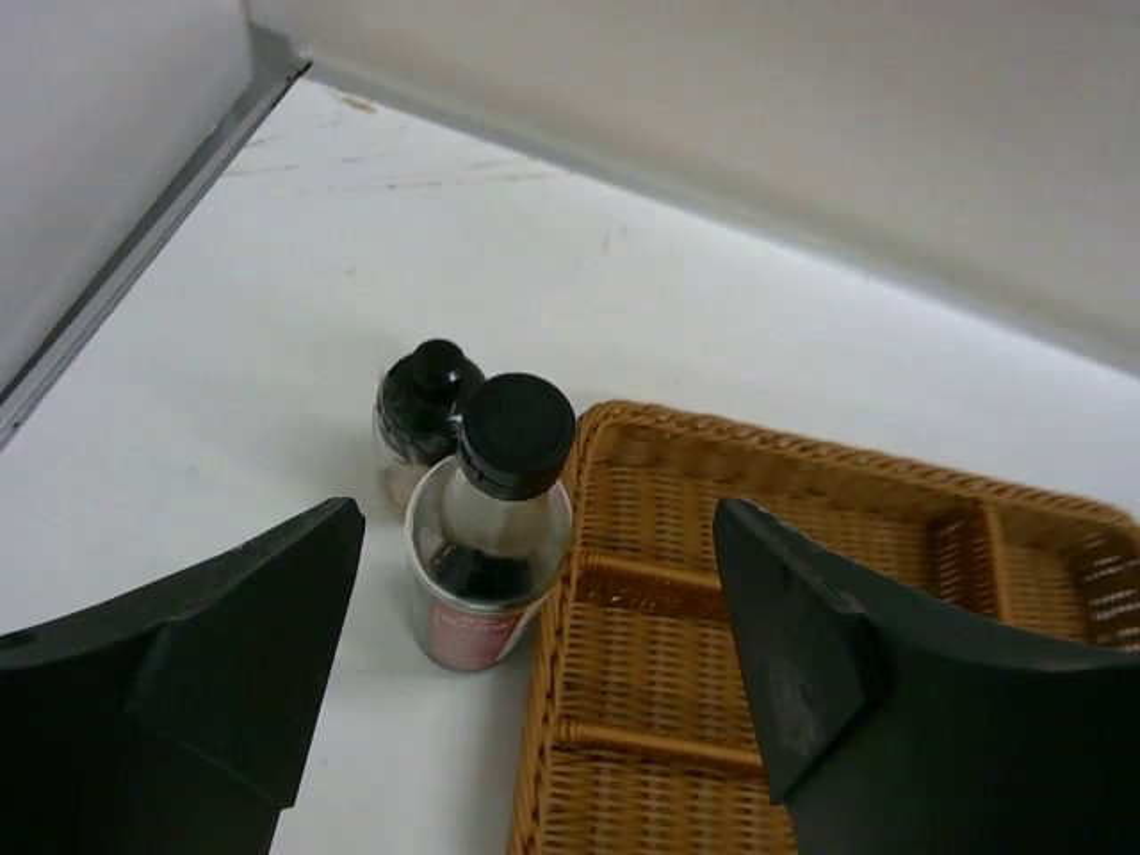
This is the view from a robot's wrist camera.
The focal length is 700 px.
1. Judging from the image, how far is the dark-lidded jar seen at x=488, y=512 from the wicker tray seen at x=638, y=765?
Between the dark-lidded jar seen at x=488, y=512 and the wicker tray seen at x=638, y=765, the distance is 233 mm.
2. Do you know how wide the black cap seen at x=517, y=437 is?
From the image, the width of the black cap seen at x=517, y=437 is estimated at 29 mm.
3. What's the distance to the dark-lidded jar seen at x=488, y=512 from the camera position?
Measured from the camera, the dark-lidded jar seen at x=488, y=512 is 220 mm away.
